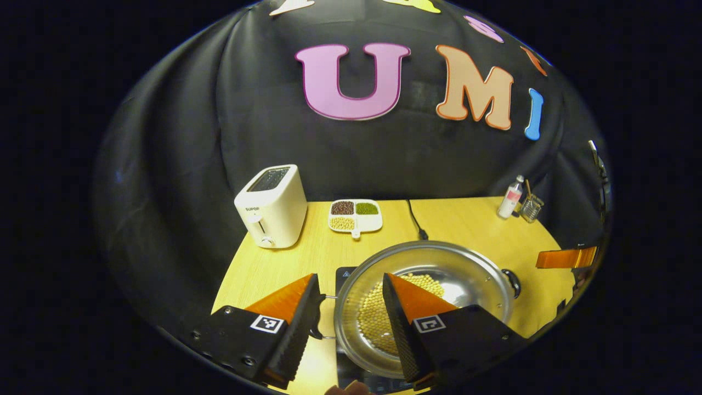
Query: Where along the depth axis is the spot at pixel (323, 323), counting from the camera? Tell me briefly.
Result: 23.6 centimeters from the camera.
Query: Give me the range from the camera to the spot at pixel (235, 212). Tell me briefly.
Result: About 54.7 centimeters.
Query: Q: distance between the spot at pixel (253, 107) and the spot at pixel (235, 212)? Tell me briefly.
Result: That's roughly 42.0 centimeters.
